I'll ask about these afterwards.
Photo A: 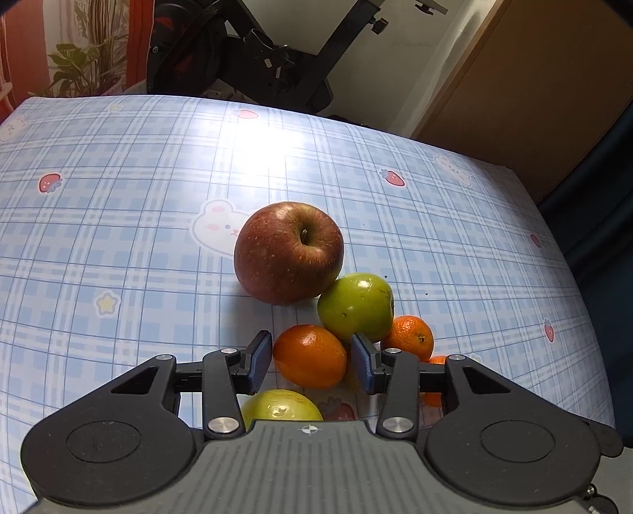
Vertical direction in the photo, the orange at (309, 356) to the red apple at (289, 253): up.
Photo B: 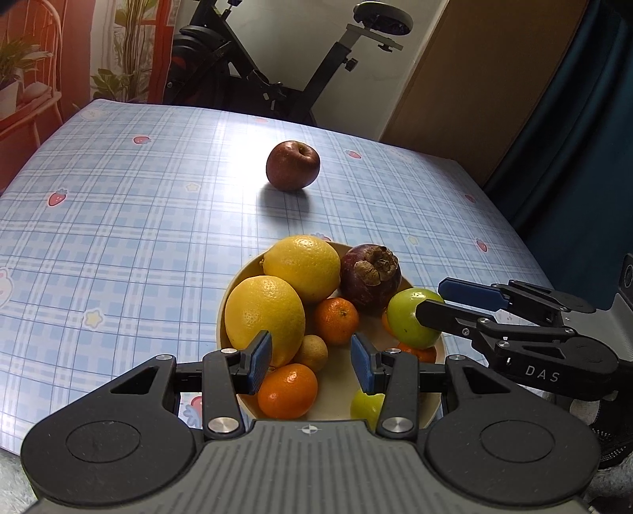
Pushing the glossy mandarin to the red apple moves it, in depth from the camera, farther
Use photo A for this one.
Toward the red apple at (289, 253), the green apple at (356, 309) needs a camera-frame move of 3.7 cm to the left, 3.1 cm up and 1.5 cm back.
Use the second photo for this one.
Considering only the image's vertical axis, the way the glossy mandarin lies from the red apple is down.
